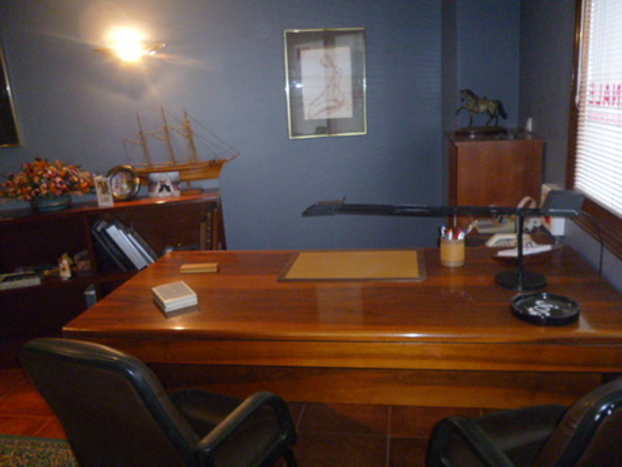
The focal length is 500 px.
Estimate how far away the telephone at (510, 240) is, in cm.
239.3
